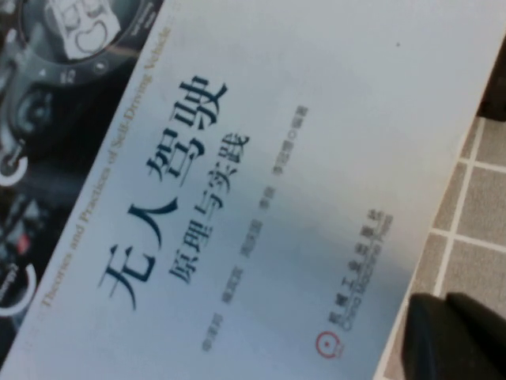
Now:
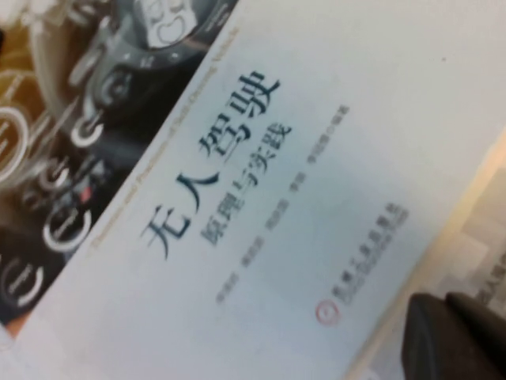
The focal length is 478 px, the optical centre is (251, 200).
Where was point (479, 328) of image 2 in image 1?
on the gripper
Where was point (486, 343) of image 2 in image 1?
on the gripper
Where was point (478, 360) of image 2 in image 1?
on the gripper
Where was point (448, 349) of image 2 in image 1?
on the gripper
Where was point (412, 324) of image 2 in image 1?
on the gripper
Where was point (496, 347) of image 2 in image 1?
on the gripper
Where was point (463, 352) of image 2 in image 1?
on the gripper
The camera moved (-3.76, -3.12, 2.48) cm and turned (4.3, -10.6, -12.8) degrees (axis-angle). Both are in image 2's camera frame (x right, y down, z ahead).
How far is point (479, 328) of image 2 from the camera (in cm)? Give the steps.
Same point in image 1: it moves with the camera, so can't triangulate
Depth ≈ 9.6 cm
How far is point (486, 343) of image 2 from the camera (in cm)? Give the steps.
Same point in image 1: it moves with the camera, so can't triangulate
Depth ≈ 9.1 cm
